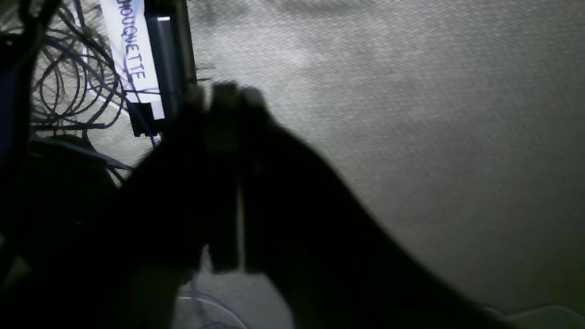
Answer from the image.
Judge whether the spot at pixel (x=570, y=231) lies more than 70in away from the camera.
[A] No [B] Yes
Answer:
[A]
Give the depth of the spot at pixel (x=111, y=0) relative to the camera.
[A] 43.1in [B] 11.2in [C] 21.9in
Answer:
[C]
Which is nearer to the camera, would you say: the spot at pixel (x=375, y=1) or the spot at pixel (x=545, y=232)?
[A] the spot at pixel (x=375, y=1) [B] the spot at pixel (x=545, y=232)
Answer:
[A]
